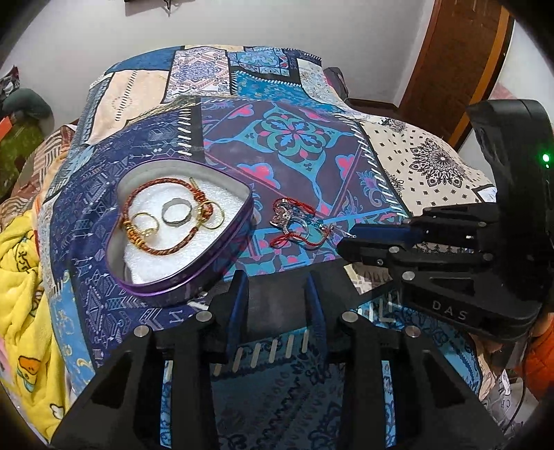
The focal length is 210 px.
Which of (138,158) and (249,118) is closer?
(138,158)

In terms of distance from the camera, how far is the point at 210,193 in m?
0.141

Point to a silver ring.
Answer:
[177, 215]

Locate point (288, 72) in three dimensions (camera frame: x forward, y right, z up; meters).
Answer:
(0.541, 0.032, 0.469)

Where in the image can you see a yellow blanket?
(21, 277)

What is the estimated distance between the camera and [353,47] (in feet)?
3.766

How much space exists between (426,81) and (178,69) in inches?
79.39

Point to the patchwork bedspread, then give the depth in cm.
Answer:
[294, 138], 20.6 cm

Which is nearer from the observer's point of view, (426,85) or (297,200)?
(297,200)

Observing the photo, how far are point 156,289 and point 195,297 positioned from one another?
3.1cm

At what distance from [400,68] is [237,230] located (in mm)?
2272

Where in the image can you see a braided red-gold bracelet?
(163, 249)

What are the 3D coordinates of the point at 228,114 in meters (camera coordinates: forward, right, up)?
(0.210, -0.055, 0.120)

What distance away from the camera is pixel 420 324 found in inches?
4.78

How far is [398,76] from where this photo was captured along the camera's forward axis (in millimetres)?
1461

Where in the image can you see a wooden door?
(461, 62)

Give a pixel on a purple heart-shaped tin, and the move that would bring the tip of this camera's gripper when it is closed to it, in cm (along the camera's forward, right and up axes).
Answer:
[180,280], offset (-3.2, -5.0, 0.5)

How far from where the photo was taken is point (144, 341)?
57mm

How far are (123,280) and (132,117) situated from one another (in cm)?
41.1

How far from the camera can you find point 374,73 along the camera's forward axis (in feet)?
4.589

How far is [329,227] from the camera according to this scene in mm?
172

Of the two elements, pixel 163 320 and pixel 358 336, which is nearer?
pixel 358 336

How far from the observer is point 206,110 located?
0.687 feet
